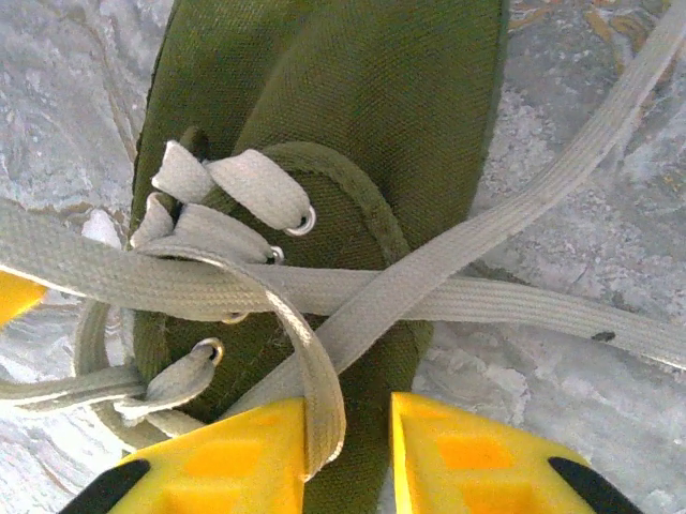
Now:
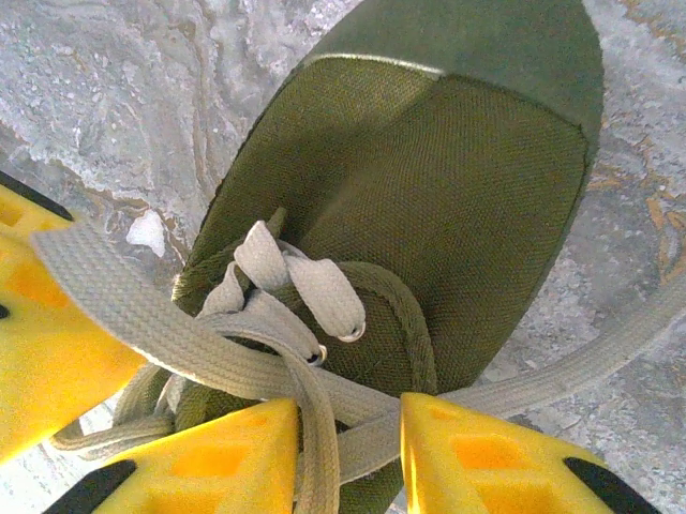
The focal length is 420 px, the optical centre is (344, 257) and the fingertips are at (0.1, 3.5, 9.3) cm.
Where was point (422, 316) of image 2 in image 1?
[373, 184]
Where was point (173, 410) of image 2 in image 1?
[131, 354]
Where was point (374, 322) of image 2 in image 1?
[323, 206]
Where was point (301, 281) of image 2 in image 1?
[226, 179]
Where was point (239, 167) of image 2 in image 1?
[153, 113]
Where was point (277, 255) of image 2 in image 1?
[195, 165]
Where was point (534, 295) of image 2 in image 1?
[489, 133]
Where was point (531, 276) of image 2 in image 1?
[480, 110]
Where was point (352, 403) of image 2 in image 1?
[322, 290]
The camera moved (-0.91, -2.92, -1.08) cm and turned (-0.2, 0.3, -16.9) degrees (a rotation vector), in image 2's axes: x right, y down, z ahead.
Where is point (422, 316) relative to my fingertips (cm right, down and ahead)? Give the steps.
Same point in image 1: (373, 184)
Lens distortion: small
Without the rotation = (373, 184) rotated by (0.2, -0.3, 16.9) degrees = (391, 194)
Parallax in y = 194 − 316 = -122 px
Pixels from centre = 194 − 257 = -63 px
Depth = (focal length × move down − pixels from centre × move ahead) / parallax = (420 × (-2.92) − (-63) × (-1.08)) / (-122) = (-1226.4 − 68.04) / (-122) = -1294.44 / (-122) = 10.6 cm
Right of the camera = (x − centre x) × depth / focal length = (422 − 344) × 10.6 / 420 = 2.0 cm
Down from the camera = (y − centre y) × depth / focal length = (316 − 257) × 10.6 / 420 = 1.5 cm
Offset = (right, down, depth) − fingertips = (2.0, 1.5, 10.6) − (0.1, 3.5, 9.3) = (1.9, -2.0, 1.3) cm
Between the fingers? no
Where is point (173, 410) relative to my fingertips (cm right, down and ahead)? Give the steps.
Same point in image 1: (131, 354)
Lens distortion: small
Without the rotation = (131, 354) rotated by (0.2, -0.3, 16.9) degrees = (110, 286)
Parallax in y = 286 − 410 = -124 px
Pixels from centre = 286 − 257 = 29 px
Depth = (focal length × move down − pixels from centre × move ahead) / parallax = (420 × (-2.92) − 29 × (-1.08)) / (-124) = (-1226.4 − (-31.32)) / (-124) = -1195.08 / (-124) = 9.6 cm
Right of the camera = (x − centre x) × depth / focal length = (173 − 344) × 9.6 / 420 = -3.9 cm
Down from the camera = (y − centre y) × depth / focal length = (410 − 257) × 9.6 / 420 = 3.5 cm
Offset = (right, down, depth) − fingertips = (-3.9, 3.5, 9.6) − (0.1, 3.5, 9.3) = (-4.0, 0.0, 0.3) cm
Between the fingers? maybe
